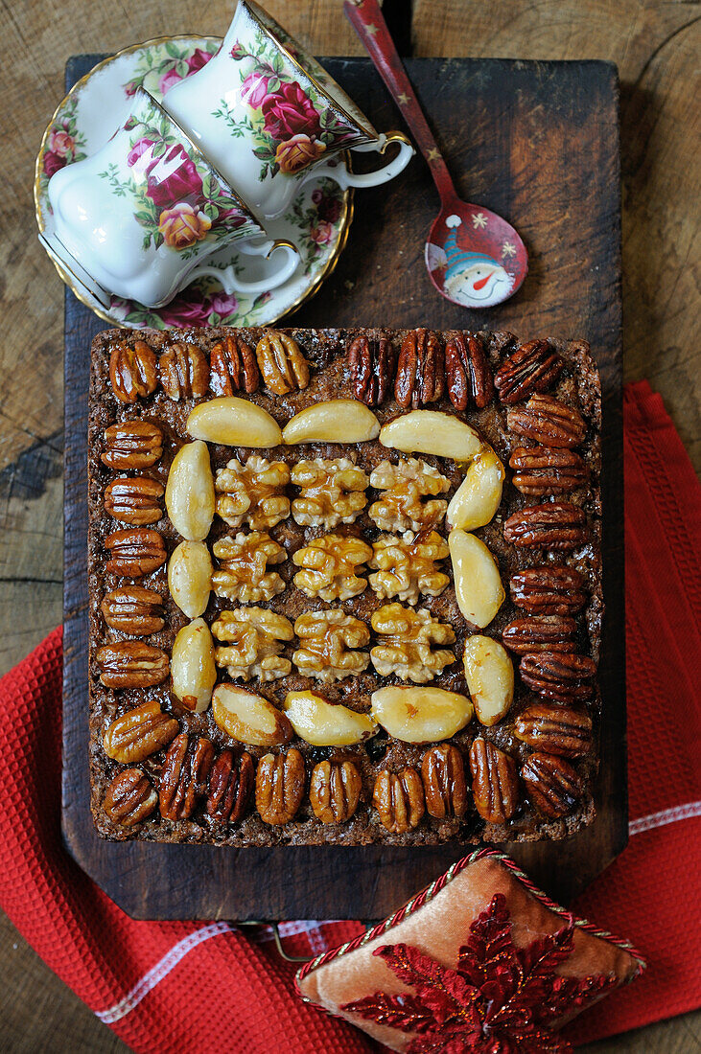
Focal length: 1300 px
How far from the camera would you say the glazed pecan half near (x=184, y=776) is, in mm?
477 millimetres
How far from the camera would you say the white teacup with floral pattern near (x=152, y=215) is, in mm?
491 millimetres
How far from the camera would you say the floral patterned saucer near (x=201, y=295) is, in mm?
539 millimetres
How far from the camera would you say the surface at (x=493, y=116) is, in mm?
552 millimetres
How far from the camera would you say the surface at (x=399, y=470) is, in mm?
484 millimetres
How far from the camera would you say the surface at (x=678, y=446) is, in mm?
585 millimetres
